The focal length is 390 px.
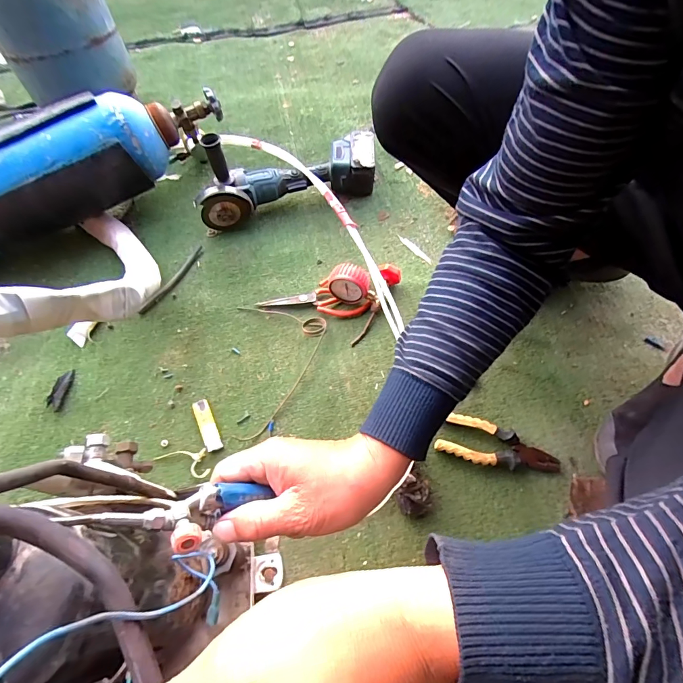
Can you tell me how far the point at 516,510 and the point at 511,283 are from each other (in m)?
0.357

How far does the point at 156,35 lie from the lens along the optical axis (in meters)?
1.308

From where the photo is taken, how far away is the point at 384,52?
1126mm

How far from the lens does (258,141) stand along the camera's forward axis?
831mm

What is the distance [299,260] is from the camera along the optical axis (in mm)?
745

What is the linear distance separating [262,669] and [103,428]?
574 mm

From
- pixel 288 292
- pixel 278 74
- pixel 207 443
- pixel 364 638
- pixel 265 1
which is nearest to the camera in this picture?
pixel 364 638

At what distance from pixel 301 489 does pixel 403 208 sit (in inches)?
26.70

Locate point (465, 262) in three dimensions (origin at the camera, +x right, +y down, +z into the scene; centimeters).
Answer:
(10.4, -6.7, 32.5)

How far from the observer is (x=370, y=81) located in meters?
1.038

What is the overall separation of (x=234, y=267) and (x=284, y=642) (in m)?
0.646

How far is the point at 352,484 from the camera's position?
11.27 inches

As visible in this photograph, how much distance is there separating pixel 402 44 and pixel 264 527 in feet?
1.513

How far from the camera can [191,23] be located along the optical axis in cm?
131.6

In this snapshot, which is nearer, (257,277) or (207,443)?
(207,443)

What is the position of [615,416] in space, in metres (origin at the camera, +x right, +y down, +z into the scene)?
(0.387, 0.106, 0.551)

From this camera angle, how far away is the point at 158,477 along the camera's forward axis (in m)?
0.573

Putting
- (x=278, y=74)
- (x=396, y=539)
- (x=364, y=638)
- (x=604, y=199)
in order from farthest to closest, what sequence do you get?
(x=278, y=74) → (x=396, y=539) → (x=604, y=199) → (x=364, y=638)

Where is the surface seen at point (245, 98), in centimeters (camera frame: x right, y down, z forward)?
(-25.3, -63.7, 100.9)

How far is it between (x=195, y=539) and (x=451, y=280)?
271mm

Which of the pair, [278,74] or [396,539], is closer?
[396,539]

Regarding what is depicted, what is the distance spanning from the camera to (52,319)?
421 millimetres
